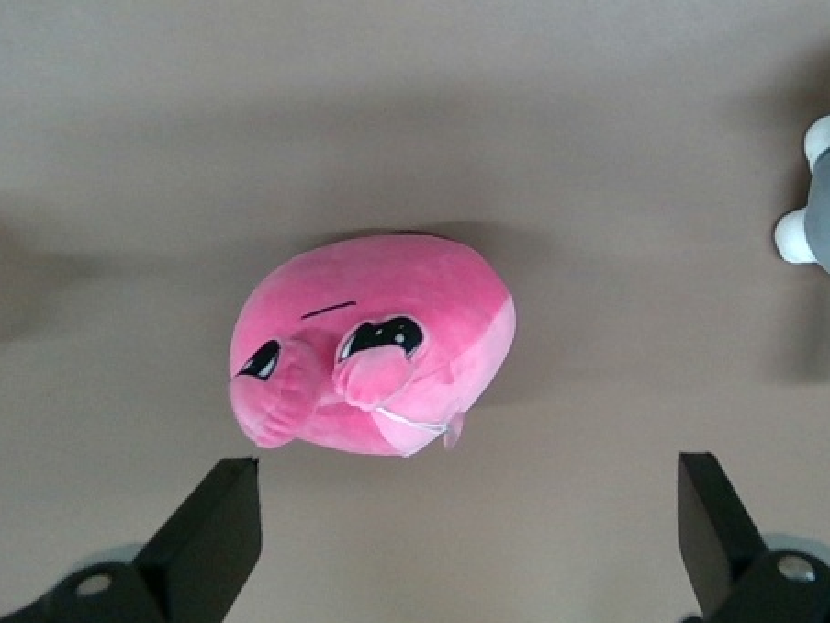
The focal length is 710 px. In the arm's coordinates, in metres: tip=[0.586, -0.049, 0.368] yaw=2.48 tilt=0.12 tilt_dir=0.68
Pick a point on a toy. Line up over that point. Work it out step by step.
Toy: at (371, 339)
Going straight down, the gripper lands at: (510, 173)
Error right in the image ~ -0.070 m
Error up in the image ~ -0.057 m
Image right, in the arm's axes = (cos(yaw), sin(yaw)) = (cos(2.48), sin(2.48)) = (-0.789, 0.614)
Image up, in the arm's axes = (-sin(yaw), cos(yaw)) = (-0.614, -0.789)
Move = error right * image right + error up * image up = -0.070 * (-0.789, 0.614) + (-0.057) * (-0.614, -0.789) = (0.090, 0.002) m
Goal = tip + move = (0.586, -0.049) + (0.090, 0.002) = (0.676, -0.047) m
Distance to move = sqrt(0.090**2 + 0.002**2) = 0.090 m
Lined up to begin with (within 0.02 m)? 0.090 >= 0.02, so no
